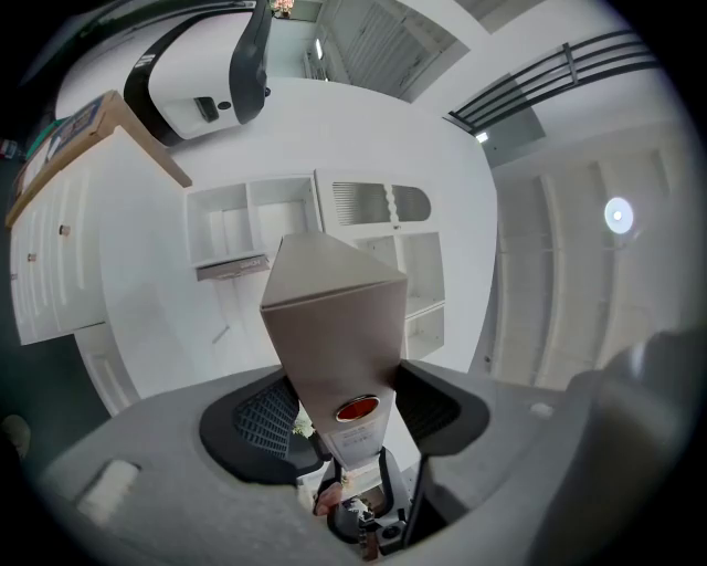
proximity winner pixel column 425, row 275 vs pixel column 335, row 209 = pixel column 335, row 209
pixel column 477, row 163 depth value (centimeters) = 159
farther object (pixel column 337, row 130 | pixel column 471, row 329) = pixel column 471, row 329
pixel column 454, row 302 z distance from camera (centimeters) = 134
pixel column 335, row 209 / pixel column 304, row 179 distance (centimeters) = 19
